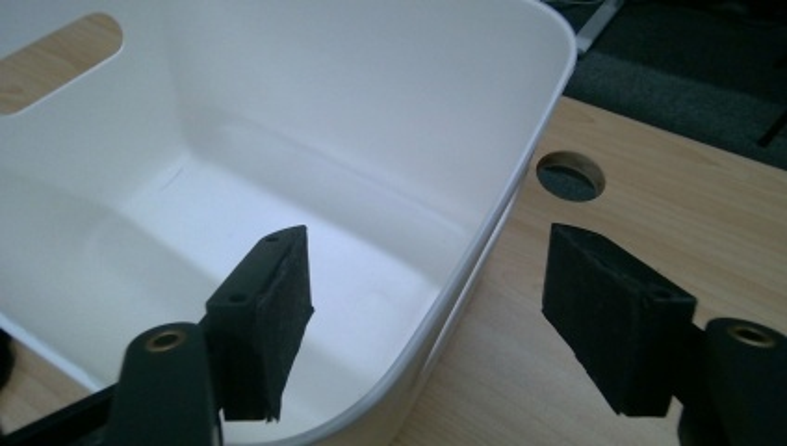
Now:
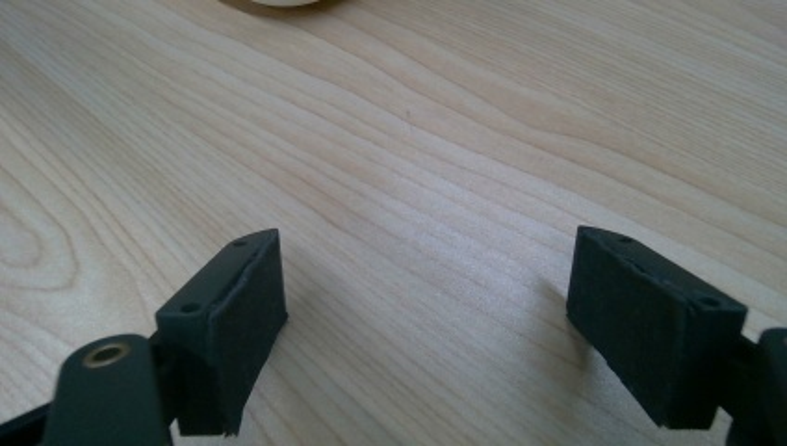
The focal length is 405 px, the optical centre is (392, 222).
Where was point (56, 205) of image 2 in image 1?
out of view
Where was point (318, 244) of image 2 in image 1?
out of view
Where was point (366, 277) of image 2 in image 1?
out of view
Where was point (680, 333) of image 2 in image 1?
on the gripper
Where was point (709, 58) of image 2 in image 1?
out of view
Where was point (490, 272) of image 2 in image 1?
out of view
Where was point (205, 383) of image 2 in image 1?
on the gripper
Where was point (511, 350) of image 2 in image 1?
out of view
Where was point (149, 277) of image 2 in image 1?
out of view
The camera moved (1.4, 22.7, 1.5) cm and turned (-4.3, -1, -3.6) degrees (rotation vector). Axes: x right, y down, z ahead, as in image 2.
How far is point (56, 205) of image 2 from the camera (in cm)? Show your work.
Match in image 1: out of view, so can't triangulate
Estimated depth ~ 12.0 cm
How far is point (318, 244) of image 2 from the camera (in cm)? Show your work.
Match in image 1: out of view, so can't triangulate
Estimated depth ~ 11.6 cm
